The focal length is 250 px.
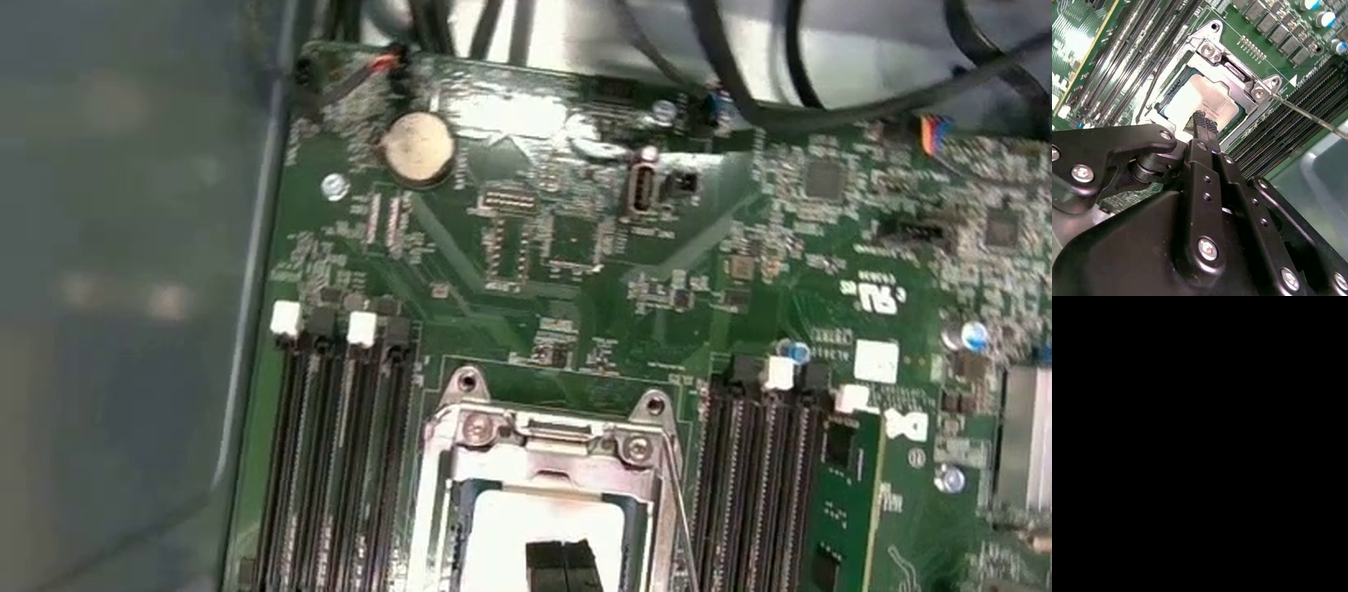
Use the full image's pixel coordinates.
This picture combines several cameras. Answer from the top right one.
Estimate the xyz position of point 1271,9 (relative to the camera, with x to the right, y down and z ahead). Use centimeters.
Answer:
(4.3, -8.4, 14.9)

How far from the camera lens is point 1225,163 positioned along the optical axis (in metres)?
0.120

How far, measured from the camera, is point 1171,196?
0.085 meters

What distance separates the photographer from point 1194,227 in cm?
6.7

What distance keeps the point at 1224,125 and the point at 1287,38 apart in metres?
0.069

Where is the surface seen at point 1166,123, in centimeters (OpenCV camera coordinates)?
(-2.5, -1.9, 18.2)

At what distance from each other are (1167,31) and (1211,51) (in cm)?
3.1

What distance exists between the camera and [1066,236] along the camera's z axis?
0.061 m

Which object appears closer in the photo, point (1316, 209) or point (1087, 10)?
point (1087, 10)

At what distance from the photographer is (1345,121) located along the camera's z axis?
0.630 ft

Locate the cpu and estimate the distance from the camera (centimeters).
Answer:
[1215,99], 17.3 centimeters

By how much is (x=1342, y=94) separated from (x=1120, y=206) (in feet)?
0.691

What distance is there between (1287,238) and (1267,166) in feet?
0.372

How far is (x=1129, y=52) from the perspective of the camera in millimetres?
159

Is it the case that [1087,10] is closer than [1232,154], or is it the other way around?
[1087,10]

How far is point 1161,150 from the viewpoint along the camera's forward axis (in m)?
0.106

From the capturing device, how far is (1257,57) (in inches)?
6.52

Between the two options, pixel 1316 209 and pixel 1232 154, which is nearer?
pixel 1316 209
